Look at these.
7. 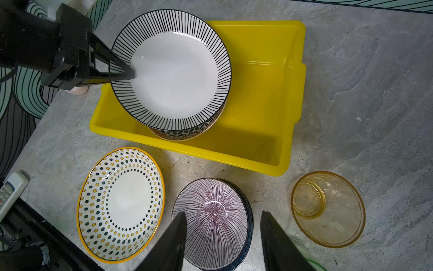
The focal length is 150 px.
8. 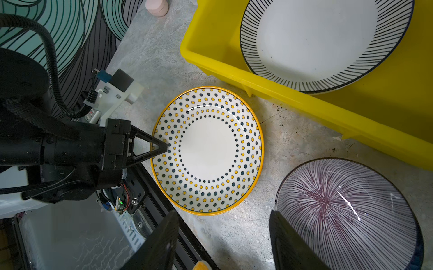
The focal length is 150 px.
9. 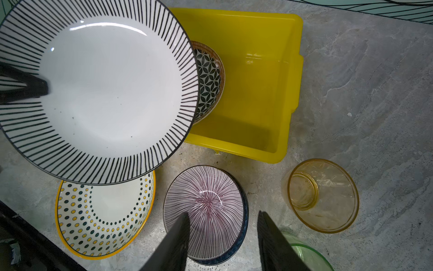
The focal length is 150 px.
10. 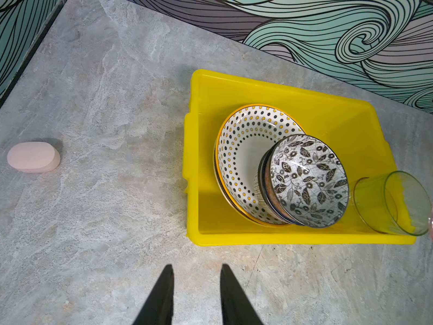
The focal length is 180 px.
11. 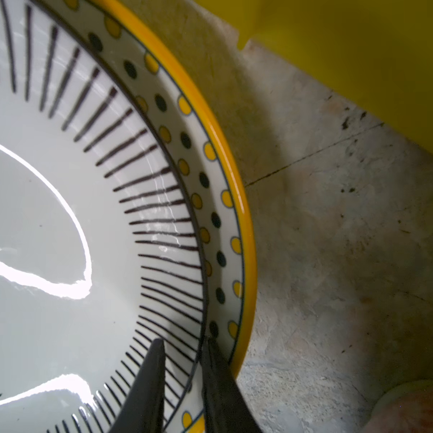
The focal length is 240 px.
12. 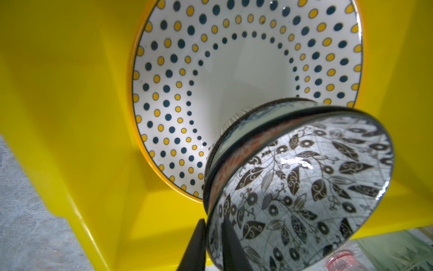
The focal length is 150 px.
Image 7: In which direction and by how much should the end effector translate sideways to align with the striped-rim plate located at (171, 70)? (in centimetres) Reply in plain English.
With respect to the gripper tips, the lateral displacement of the striped-rim plate located at (171, 70) is 9.5 centimetres to the left.
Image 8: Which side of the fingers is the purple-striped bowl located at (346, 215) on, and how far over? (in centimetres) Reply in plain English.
With respect to the gripper tips, the lateral displacement of the purple-striped bowl located at (346, 215) is 14.6 centimetres to the right.
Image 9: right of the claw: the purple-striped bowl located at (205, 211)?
No.
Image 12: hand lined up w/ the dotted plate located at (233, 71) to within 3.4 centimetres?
No.
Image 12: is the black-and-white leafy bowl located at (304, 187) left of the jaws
No.
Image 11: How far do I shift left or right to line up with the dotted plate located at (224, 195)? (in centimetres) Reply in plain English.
The lateral move that lines the hand up with the dotted plate located at (224, 195) is 1.5 centimetres to the right.
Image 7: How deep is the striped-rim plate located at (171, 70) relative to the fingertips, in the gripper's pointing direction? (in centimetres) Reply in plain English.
Depth-wise, along the approach, the striped-rim plate located at (171, 70) lies in front of the fingers by 24.9 centimetres.
